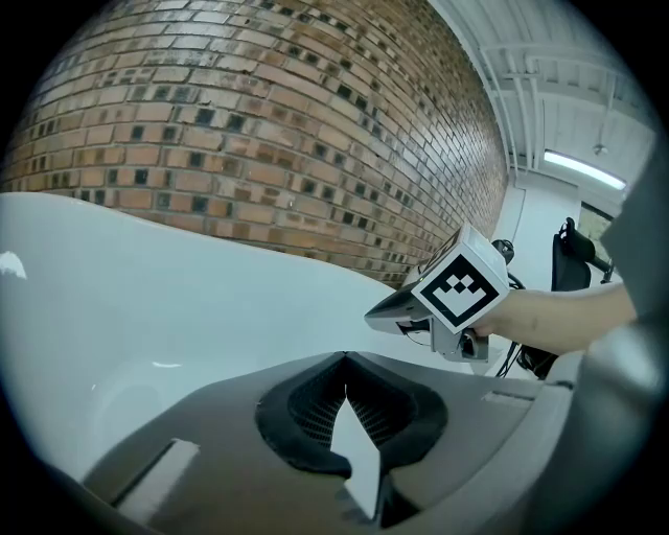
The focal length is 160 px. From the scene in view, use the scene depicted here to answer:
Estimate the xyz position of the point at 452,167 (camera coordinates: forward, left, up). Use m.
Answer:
(0.760, -0.714, 0.628)

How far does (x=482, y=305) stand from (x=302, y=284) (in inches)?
18.65

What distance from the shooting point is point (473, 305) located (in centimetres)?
11.5

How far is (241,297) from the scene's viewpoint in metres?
0.428

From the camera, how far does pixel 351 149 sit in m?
0.464

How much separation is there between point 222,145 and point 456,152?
1213mm

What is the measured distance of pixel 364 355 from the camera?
3.66 inches

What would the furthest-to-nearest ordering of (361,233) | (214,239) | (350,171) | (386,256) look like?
1. (386,256)
2. (361,233)
3. (350,171)
4. (214,239)

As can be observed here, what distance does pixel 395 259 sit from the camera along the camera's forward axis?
83.8 cm

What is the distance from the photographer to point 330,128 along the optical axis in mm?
398

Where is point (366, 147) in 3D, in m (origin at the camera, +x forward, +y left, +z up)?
(0.483, -0.103, 0.433)

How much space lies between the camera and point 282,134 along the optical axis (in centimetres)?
35.1

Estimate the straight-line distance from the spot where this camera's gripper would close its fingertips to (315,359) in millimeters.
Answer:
30

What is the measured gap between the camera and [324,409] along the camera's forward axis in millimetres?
76

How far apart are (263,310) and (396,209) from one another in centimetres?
68.9

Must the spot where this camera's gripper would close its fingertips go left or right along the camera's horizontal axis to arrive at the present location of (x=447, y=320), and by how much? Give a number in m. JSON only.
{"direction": "right", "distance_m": 0.098}

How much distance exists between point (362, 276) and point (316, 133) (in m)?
0.493

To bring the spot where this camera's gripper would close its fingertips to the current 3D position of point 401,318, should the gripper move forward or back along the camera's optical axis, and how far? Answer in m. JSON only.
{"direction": "forward", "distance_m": 0.065}

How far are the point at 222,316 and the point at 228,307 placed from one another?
3.4cm

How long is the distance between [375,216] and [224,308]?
65.0 centimetres

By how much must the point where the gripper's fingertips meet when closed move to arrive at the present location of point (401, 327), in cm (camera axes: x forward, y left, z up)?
(7.9, -7.5, -2.4)

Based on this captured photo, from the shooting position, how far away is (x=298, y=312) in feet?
1.768

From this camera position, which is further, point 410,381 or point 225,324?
point 225,324

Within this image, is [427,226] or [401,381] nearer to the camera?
[401,381]

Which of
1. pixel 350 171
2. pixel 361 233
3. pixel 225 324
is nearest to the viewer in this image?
pixel 225 324

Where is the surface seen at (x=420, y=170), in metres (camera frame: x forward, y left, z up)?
(0.650, -0.406, 0.477)

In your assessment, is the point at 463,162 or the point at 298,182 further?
the point at 463,162
